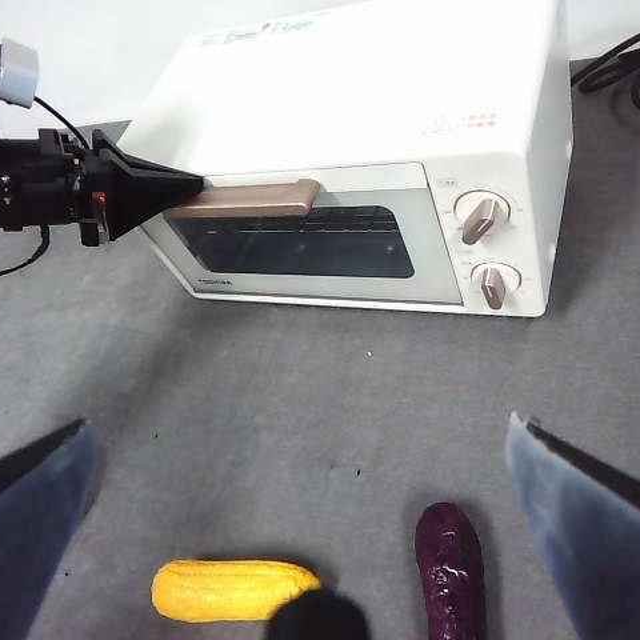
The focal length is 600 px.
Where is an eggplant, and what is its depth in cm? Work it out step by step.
Position in the image: (448, 552)
Opposite edges: (421, 576), (483, 568)
Size in pixels = sqrt((483 - 421)^2 + (576 - 568)^2) = 63 px
Actual size: about 4.2 cm
Depth = focal length * actual size / size in pixels = 600 * 4.2 / 63 = 40.0 cm
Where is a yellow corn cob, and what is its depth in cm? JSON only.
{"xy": [194, 590], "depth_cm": 44.4}
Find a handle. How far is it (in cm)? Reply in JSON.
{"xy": [255, 200], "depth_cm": 44.4}
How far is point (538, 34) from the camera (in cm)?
41.3
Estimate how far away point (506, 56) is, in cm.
41.1
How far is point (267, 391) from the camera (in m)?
0.579
